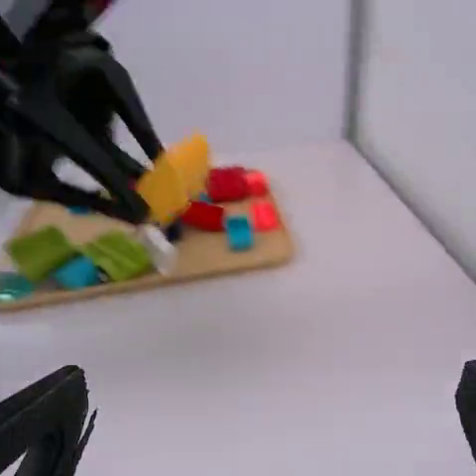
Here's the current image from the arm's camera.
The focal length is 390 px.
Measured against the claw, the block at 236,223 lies left.
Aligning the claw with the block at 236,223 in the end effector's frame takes 0.05 metres left and 0.13 metres down.
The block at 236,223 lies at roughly 0.52 metres from the camera.
